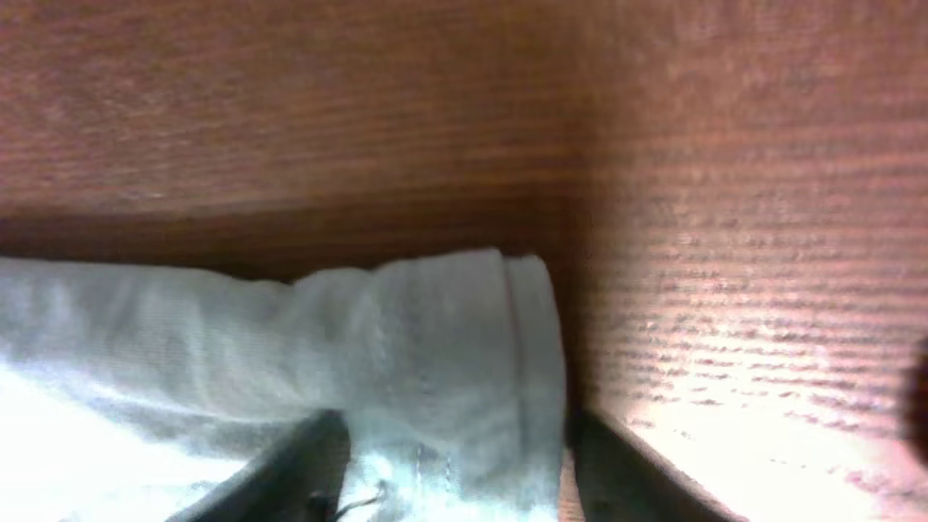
* **lateral gap from the fingertips to the cloth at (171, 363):** 0.059 m to the left
* **forward reach from the jaw tips to the cloth:** 0.006 m
* **hand-cam up/down offset from the tool axis to the cloth:** 0.012 m up
